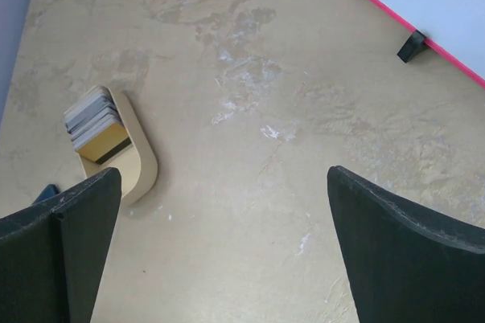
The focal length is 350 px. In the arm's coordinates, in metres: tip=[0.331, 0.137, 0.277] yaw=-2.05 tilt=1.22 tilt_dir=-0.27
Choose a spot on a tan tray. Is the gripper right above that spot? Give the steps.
Tan tray: at (143, 164)
Going straight down, the gripper lands at: (345, 209)
Gap right in the picture ≈ -0.249 m
Gap up in the picture ≈ 0.065 m
Picture right, in the arm's axes = (cos(yaw), sin(yaw)) = (cos(-2.05), sin(-2.05)) = (-0.461, -0.887)
Picture up, in the arm's axes = (-sin(yaw), cos(yaw)) = (0.887, -0.461)
Move = gap right × picture right + gap up × picture up = -0.249 × (-0.461, -0.887) + 0.065 × (0.887, -0.461) = (0.172, 0.191) m
Target = tip + move = (0.331, 0.137) + (0.172, 0.191) = (0.503, 0.328) m
Length of the move = √(0.172² + 0.191²) = 0.257 m
Lined up (within 0.02 m)? 0.257 ≥ 0.02, so no
